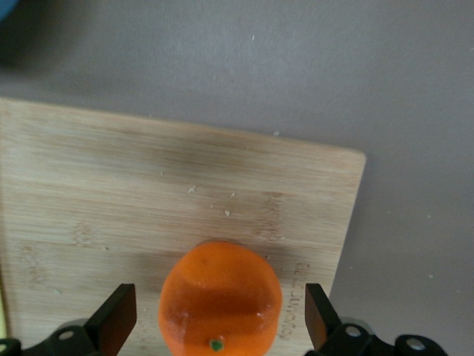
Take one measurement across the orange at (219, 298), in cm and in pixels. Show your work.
Actual size ≈ 7.0 cm
Edge pixels: (160, 298), (281, 298)
Size in pixels = 281 - 160 = 121 px
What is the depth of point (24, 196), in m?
0.18
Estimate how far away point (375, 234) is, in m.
0.22
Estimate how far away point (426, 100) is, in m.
0.20
